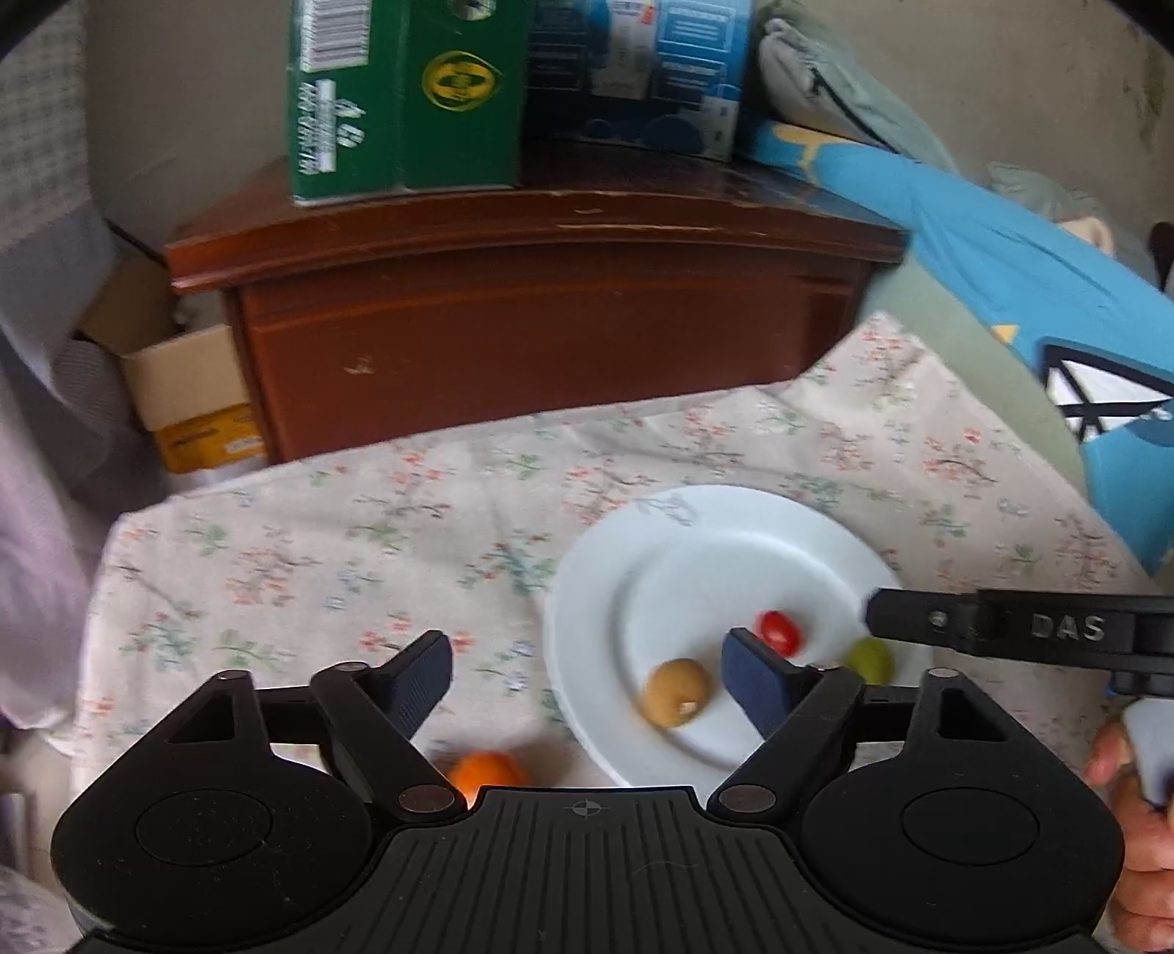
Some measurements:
**If the brown round fruit near x=679, y=687 and the green fruit near x=870, y=657 got mixed up and traded places, where would the green fruit near x=870, y=657 sit relative to the brown round fruit near x=679, y=687 afterward, left or right?**
left

**If x runs from the photo's left edge rightward, is the brown round fruit near x=679, y=687's x minus the green fruit near x=870, y=657's x positive?**
no

